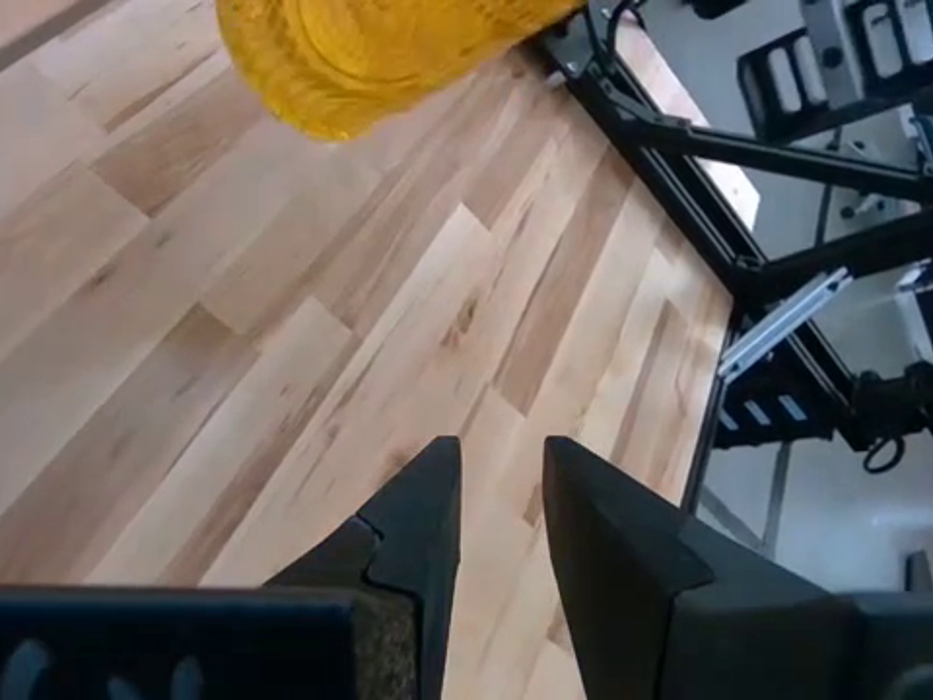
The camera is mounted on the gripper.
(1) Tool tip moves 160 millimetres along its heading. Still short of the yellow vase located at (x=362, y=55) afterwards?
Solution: No.
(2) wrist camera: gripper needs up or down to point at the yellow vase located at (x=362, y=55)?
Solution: up
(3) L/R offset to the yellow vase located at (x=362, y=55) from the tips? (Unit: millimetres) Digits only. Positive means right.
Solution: -36
